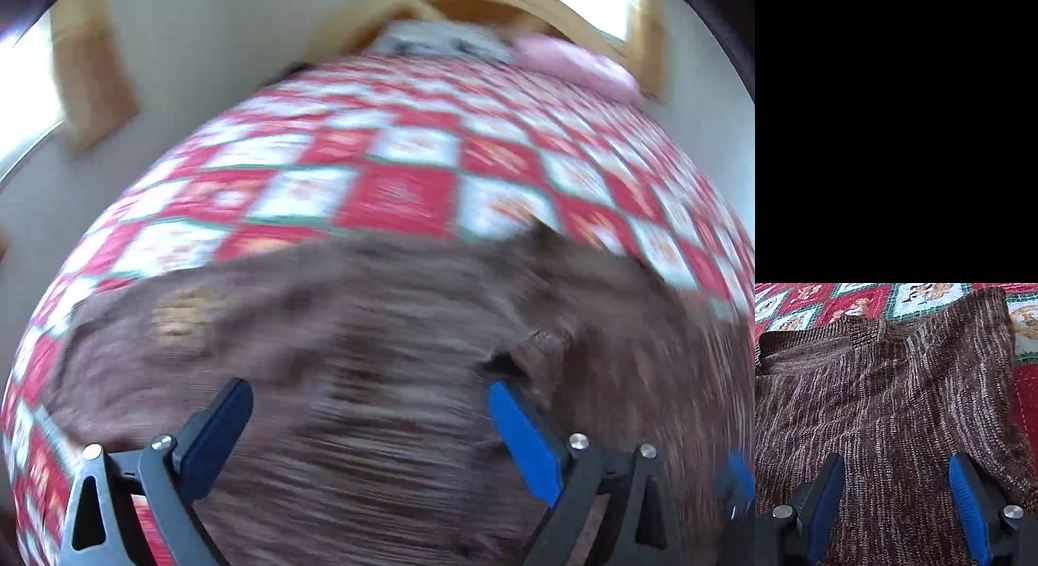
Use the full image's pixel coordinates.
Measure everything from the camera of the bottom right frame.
(1) If I'm looking through this camera, how far away is the brown knitted sweater at column 874, row 390? Reply in plain English.
Solution: Its depth is about 6.8 inches.
(2) What's the distance between the brown knitted sweater at column 874, row 390 and the spot at pixel column 771, row 393? Reply in plain English.
Solution: I get 4.0 inches.
(3) In the actual world, the spot at pixel column 819, row 515 is how far from the spot at pixel column 788, row 474? Reply in plain English.
Solution: Close to 3.3 inches.
(4) For this photo, is the spot at pixel column 789, row 385 or the spot at pixel column 819, row 515 closer to the camera? Reply in plain English.
Solution: The spot at pixel column 819, row 515 sits closer.
(5) The spot at pixel column 918, row 362 or the spot at pixel column 952, row 434: which one is nearer the camera? Reply in plain English.
Solution: It looks like the spot at pixel column 952, row 434 is nearer.
(6) Estimate the distance between the camera and the spot at pixel column 771, row 393. Reply in plain English.
Solution: 8.4 inches or so.
